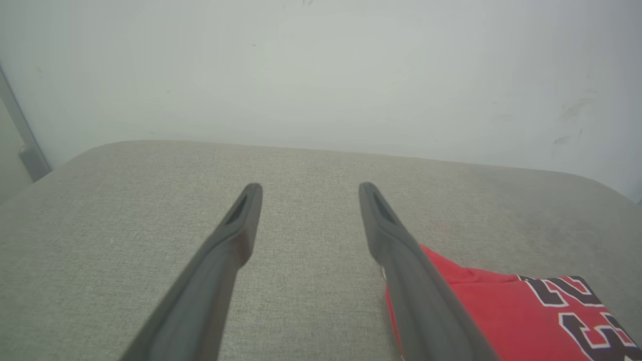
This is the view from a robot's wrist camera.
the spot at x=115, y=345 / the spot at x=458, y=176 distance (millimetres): 493
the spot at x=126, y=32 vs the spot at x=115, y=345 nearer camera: spot at x=115, y=345
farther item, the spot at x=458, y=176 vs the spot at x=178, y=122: spot at x=178, y=122
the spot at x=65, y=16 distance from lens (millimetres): 478
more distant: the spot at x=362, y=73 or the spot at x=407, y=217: spot at x=362, y=73
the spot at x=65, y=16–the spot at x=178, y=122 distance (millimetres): 301
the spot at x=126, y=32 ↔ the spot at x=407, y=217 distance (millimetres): 658
